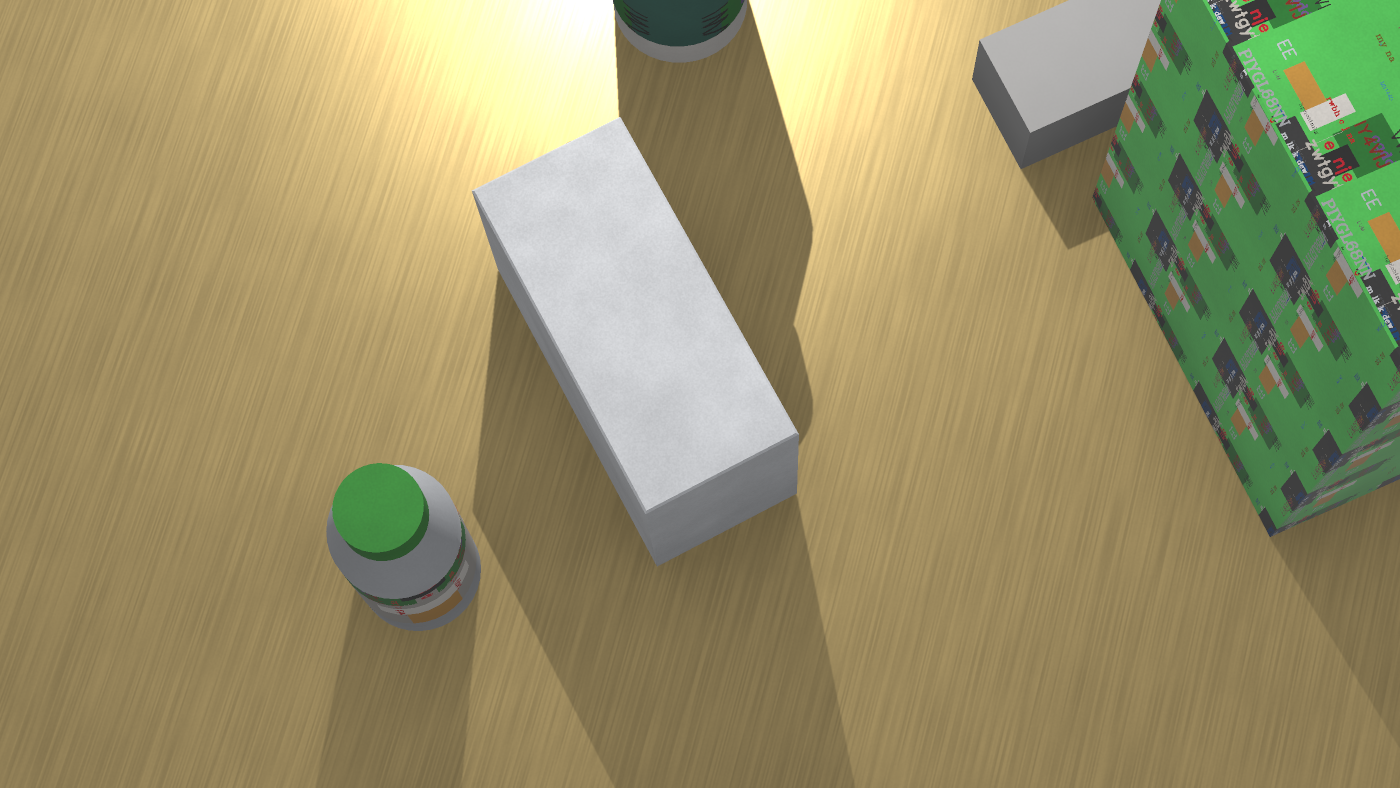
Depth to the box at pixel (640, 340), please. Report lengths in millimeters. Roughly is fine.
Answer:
814mm
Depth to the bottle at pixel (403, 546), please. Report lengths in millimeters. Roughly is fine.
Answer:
784mm
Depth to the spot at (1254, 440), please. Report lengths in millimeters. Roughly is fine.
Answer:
842mm
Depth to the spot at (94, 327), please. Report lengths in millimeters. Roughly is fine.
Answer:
909mm
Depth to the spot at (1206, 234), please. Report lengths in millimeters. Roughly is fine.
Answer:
799mm
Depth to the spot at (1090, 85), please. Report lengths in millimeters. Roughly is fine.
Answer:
885mm
